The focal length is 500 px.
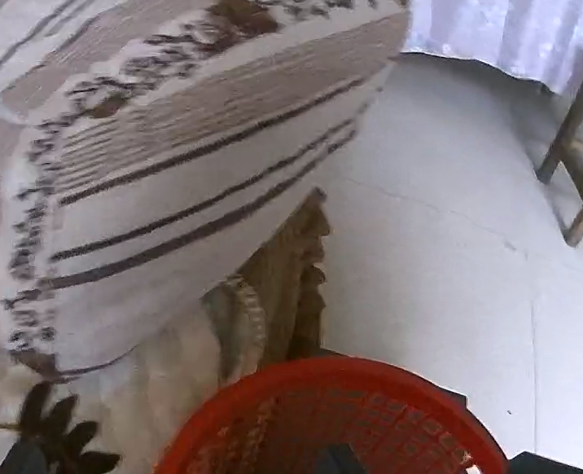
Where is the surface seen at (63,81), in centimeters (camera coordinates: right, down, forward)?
(-9.6, -7.2, 19.8)

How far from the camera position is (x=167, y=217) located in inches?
7.87

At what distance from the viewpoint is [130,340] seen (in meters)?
0.225

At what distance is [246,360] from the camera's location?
0.309 metres

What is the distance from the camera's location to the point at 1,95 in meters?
0.202

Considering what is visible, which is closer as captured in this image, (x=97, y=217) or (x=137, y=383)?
(x=97, y=217)

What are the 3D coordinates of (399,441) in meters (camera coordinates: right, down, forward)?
(0.071, 0.122, 0.288)

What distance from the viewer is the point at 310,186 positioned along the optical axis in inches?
11.34

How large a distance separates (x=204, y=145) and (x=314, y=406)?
16.4 cm

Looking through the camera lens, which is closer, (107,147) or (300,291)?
(107,147)

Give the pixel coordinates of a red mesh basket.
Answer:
(414, 397)

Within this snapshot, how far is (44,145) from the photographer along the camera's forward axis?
7.25 inches

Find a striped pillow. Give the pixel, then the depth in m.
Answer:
[103, 103], 0.191 m

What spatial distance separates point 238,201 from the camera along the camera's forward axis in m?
0.225

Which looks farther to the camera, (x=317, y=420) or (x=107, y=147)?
(x=317, y=420)

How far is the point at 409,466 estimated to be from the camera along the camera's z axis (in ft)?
0.948

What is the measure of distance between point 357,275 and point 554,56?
1.059 m

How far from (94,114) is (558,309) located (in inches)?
44.04

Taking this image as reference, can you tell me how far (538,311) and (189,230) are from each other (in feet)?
3.320
